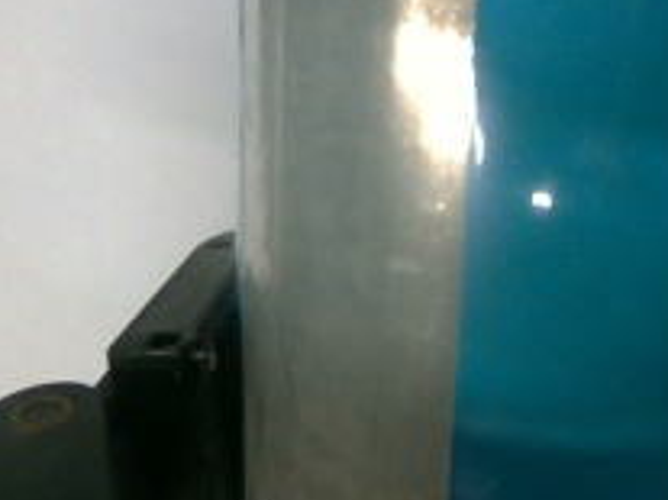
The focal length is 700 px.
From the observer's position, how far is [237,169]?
0.185m

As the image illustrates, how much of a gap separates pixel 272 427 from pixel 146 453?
1.5 centimetres

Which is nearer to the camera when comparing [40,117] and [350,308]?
[350,308]

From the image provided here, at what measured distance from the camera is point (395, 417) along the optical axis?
6.2cm

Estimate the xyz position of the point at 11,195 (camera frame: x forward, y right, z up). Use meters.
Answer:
(0.202, -0.087, 0.015)

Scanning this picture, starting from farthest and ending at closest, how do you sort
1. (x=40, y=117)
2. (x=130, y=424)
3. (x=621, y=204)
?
(x=40, y=117)
(x=130, y=424)
(x=621, y=204)

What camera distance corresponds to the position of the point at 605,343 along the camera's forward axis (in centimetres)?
5.6

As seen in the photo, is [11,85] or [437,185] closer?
[437,185]

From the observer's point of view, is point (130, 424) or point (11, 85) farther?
point (11, 85)

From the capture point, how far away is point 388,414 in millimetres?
62

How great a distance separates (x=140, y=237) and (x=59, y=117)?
40mm

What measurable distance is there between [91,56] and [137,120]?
0.022 m

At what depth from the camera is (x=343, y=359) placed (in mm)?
63

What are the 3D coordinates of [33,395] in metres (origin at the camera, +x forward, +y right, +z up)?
(0.074, -0.030, -0.015)

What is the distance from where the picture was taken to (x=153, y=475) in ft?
0.253

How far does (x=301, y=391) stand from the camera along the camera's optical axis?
67mm

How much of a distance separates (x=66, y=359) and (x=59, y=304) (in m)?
0.015

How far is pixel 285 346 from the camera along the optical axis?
6.7cm

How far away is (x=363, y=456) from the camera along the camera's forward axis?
0.212 ft

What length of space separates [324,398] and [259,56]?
0.031 meters

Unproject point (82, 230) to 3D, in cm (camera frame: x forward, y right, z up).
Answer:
(19.7, -6.7, 0.5)

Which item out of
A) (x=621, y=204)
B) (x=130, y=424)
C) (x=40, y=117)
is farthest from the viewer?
(x=40, y=117)
